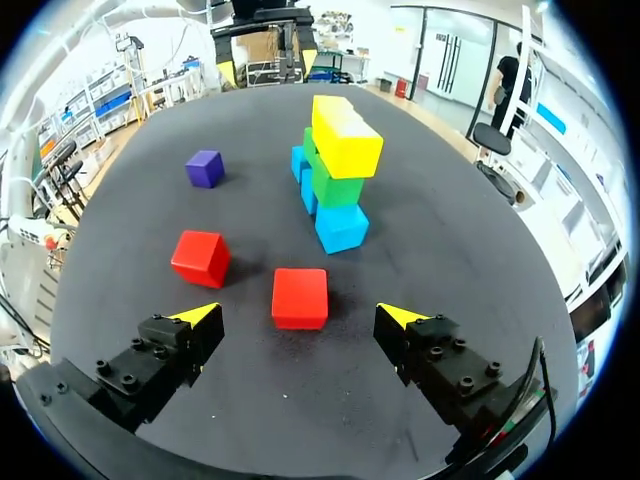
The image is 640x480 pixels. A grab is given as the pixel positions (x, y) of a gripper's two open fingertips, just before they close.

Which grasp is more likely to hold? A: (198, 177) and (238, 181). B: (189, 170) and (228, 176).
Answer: B

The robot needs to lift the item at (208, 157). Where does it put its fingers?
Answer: [[184, 171], [233, 177]]

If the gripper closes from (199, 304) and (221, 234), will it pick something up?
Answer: Yes

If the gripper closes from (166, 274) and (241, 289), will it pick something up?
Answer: Yes

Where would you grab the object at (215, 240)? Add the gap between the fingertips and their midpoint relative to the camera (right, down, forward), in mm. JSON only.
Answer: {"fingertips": [[175, 276], [237, 249]], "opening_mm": 55, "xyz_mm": [-76, 23, 145]}

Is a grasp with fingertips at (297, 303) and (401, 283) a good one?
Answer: No

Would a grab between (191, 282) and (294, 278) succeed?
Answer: No

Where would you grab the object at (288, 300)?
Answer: [[260, 304], [338, 305]]

